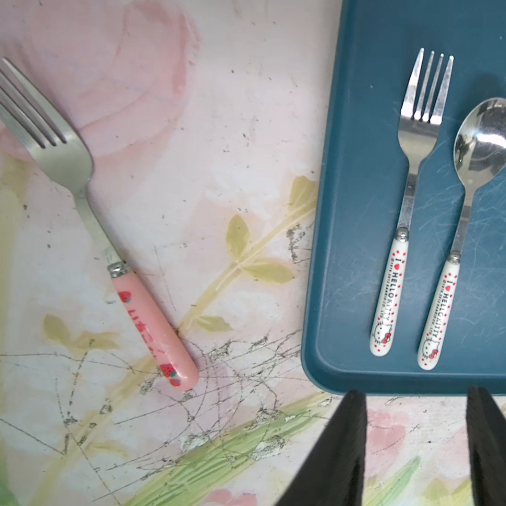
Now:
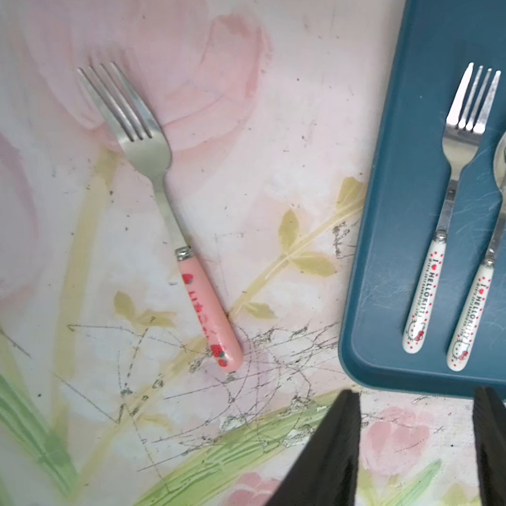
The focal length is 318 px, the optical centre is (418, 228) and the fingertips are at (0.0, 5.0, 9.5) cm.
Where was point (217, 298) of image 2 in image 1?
[163, 314]
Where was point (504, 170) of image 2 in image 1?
[464, 162]
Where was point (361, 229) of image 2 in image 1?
[316, 231]
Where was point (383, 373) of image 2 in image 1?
[352, 377]
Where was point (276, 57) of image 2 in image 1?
[204, 47]
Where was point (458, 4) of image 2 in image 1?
out of view
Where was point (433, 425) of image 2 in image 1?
[408, 423]
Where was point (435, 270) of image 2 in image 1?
[398, 270]
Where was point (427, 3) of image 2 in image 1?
out of view
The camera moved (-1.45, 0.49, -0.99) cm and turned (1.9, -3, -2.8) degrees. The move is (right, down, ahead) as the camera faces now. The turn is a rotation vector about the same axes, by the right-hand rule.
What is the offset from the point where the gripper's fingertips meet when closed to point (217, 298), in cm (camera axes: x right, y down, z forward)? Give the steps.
Match in image 1: (163, 314)
Lens distortion: small
Corrected for the turn = (163, 314) rotated by (-1.9, 3, 2.8) degrees = (183, 310)
Shift in x = 183 - 217 = -34 px
Pixels from centre = 183 - 418 = -235 px
Depth = (focal length * move right - pixels from centre * move ahead) / shift = (318 * (-1.45) - (-235) * (-0.99)) / (-34) = (-461.1 - 232.65) / (-34) = -693.75 / (-34) = 20.4 cm
Right of the camera: about -12.9 cm
Down from the camera: about 4.2 cm
Offset = (right, down, depth) - fingertips = (-12.9, 4.2, 20.4) - (0.0, 5.0, 9.5) = (-12.9, -0.8, 10.9) cm
Between the fingers? no
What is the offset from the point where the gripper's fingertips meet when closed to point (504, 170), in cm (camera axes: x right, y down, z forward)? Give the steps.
Match in image 1: (464, 162)
Lens distortion: small
Corrected for the turn = (464, 162) rotated by (-1.9, 3, 2.8) degrees = (484, 175)
Shift in x = 484 - 504 = -20 px
Pixels from centre = 484 - 418 = 66 px
Depth = (focal length * move right - pixels from centre * move ahead) / shift = (318 * (-1.45) - 66 * (-0.99)) / (-20) = (-461.1 - (-65.34)) / (-20) = -395.76 / (-20) = 19.8 cm
Right of the camera: about 5.4 cm
Down from the camera: about -3.4 cm
Offset = (right, down, depth) - fingertips = (5.4, -3.4, 19.8) - (0.0, 5.0, 9.5) = (5.4, -8.4, 10.3) cm
Between the fingers? no
